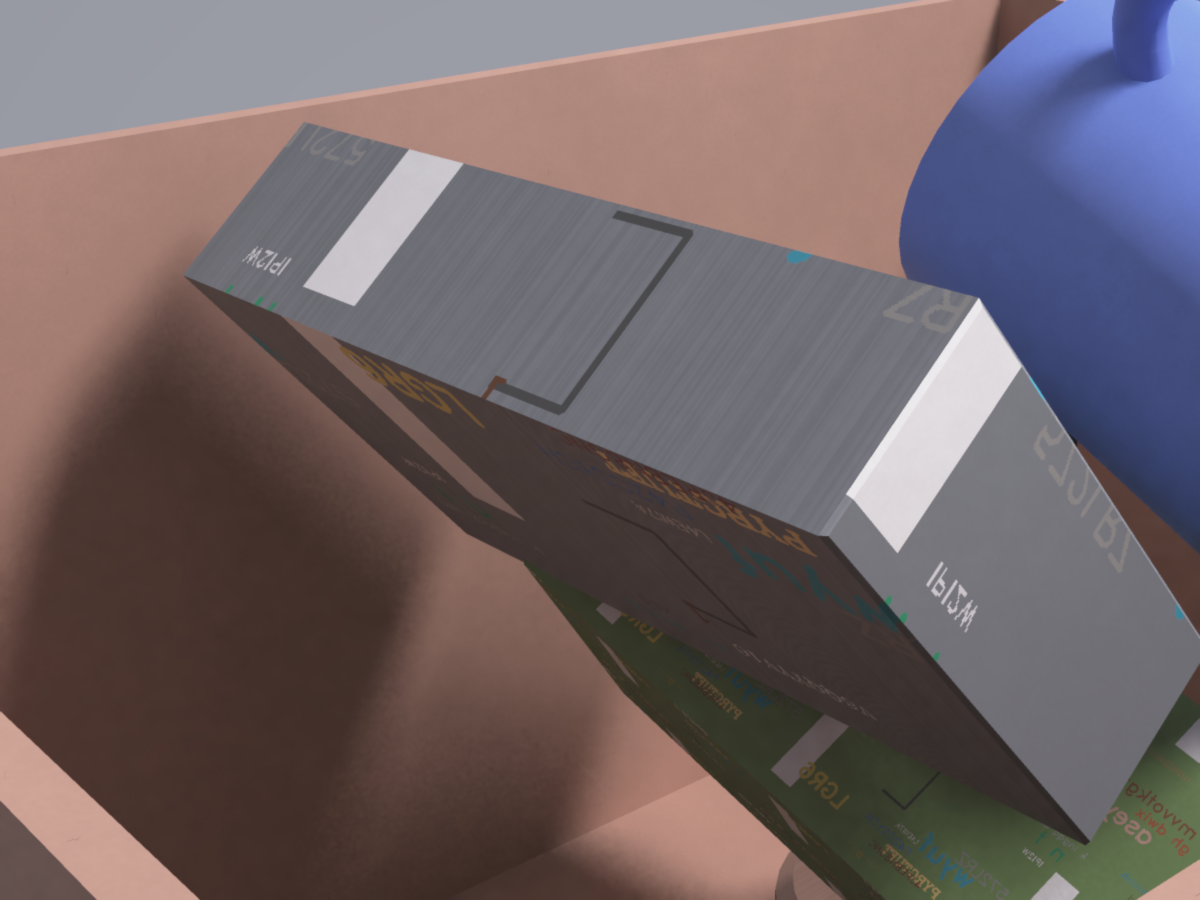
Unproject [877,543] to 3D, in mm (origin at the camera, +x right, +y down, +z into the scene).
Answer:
(37, 12, 252)

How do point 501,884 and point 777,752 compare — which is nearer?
point 777,752

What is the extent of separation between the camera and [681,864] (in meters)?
0.520

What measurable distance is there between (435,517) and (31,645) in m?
0.105

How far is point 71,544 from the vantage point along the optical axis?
0.403m

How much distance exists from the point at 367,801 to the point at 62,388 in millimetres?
143

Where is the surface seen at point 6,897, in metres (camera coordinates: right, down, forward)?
(-0.051, 0.038, 0.162)

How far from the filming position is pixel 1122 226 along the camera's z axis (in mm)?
336

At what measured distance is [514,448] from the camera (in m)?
0.318

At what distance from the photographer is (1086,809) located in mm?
305

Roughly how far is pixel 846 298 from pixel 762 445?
0.083 ft

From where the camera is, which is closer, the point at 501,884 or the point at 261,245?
the point at 261,245

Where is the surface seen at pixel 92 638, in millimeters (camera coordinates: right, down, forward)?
(-111, 41, 413)

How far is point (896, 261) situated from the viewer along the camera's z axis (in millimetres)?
549

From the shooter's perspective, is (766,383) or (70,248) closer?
(766,383)

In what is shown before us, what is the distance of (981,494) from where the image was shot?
0.264 meters

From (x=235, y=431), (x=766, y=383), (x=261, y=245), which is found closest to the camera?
(x=766, y=383)

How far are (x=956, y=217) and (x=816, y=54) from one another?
0.507ft

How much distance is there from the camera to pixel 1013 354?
261 mm

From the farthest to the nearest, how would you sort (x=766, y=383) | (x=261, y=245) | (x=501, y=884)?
1. (x=501, y=884)
2. (x=261, y=245)
3. (x=766, y=383)

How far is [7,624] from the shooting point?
39.9cm

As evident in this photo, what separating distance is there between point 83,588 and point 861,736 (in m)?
0.169

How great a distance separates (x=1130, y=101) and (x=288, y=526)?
0.209 meters
